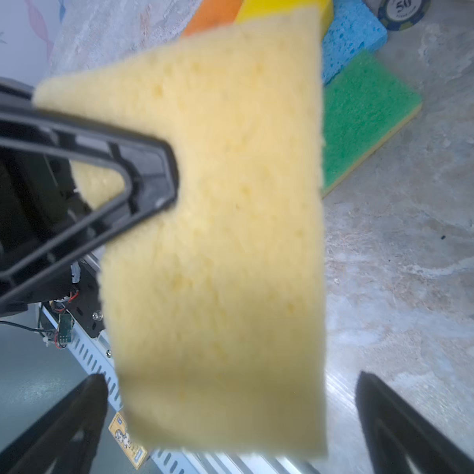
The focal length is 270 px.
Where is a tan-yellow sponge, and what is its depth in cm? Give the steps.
Position in the image: (213, 297)
Edges: (177, 41), (182, 447)
Apparent size = √((182 - 177)² + (447 - 41)²) = 406 px
True size ≈ 11.4 cm
Depth = focal length · true size / apparent size = 270 · 11.4 / 406 = 7.6 cm
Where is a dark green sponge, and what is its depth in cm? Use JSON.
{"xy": [371, 102], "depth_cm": 22.7}
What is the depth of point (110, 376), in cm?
35.9
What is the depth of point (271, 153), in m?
0.062
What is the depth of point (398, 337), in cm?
22.7
